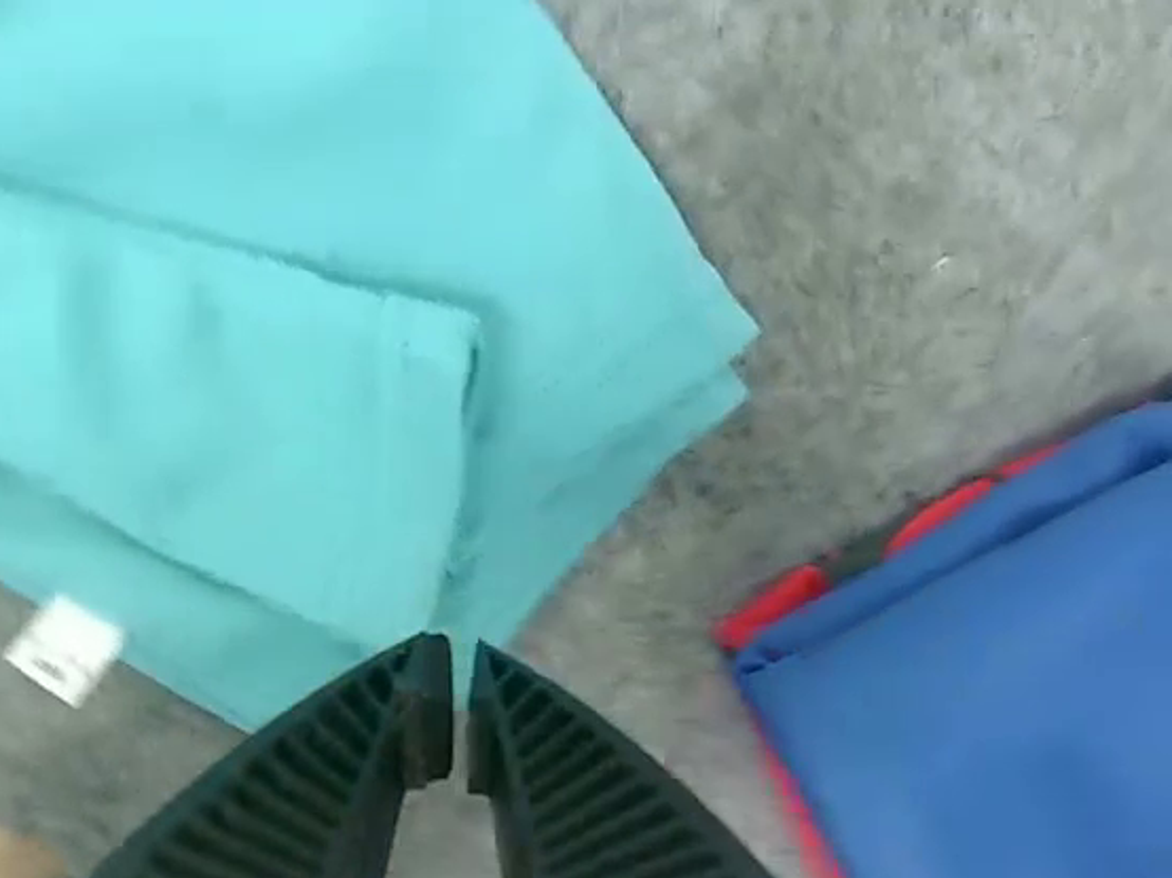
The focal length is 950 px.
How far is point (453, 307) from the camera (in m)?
0.19
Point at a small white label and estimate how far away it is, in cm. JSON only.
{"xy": [64, 646], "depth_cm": 18.2}
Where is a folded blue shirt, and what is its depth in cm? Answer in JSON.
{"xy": [1003, 701], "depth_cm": 20.5}
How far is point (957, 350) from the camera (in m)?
0.23
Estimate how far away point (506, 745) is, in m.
0.11
